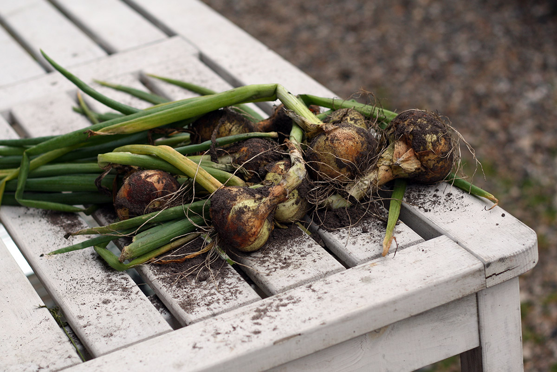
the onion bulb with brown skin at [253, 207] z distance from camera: 0.759 m
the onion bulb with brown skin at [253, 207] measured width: 0.051 m
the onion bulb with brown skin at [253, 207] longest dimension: 0.100 m
